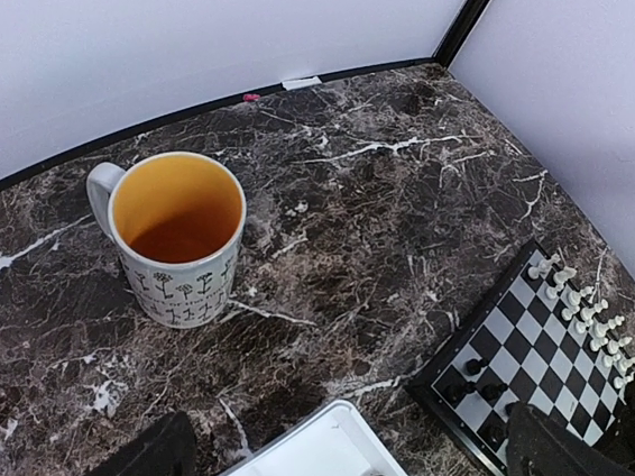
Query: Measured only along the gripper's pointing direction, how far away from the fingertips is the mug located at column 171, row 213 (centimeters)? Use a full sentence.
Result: Counting only the direction the gripper points, the mug located at column 171, row 213 is ahead of the jaw tips by 19.4 centimeters.
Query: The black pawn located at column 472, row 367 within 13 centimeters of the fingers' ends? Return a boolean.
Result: false
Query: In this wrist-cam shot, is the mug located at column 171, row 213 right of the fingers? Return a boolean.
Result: false
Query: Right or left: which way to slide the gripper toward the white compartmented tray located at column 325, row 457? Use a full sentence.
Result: The white compartmented tray located at column 325, row 457 lies to the gripper's left.
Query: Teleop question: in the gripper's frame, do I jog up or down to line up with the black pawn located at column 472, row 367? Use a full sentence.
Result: To aim directly at the black pawn located at column 472, row 367, the end effector must shift, in its own frame, down.
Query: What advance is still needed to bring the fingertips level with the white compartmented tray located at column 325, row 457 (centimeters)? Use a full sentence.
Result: The along-axis distance from the fingertips to the white compartmented tray located at column 325, row 457 works out to 11.3 centimeters.
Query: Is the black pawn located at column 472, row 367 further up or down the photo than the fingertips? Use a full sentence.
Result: In the photo, the black pawn located at column 472, row 367 appears further up.
